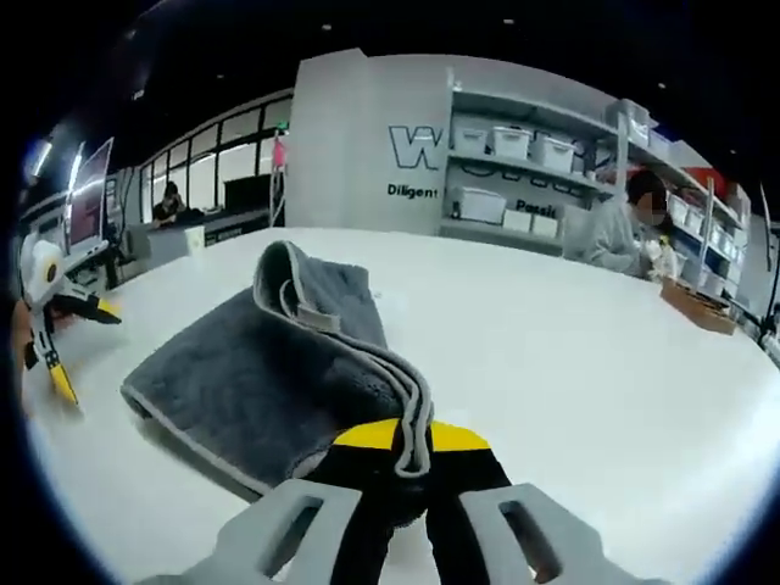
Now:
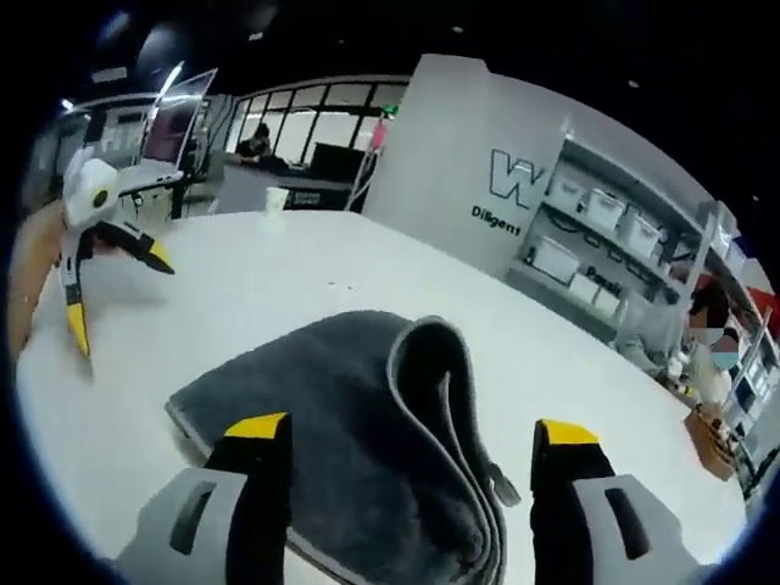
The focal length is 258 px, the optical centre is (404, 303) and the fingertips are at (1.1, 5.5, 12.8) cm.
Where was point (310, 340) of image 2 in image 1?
[227, 309]
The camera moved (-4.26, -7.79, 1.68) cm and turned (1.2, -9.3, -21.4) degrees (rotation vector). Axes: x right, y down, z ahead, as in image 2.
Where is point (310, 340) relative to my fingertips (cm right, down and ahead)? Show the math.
Match in image 1: (227, 309)
Lens distortion: too large to triangulate
Depth by eye ≈ 21.3 cm
Right of the camera ≈ -8.2 cm
Down from the camera ≈ 3.2 cm
Offset = (right, down, depth) - fingertips = (-8.2, 3.2, 21.3) - (1.1, 5.5, 12.8) = (-9.3, -2.3, 8.5) cm
Is that point where the fingertips would close? no
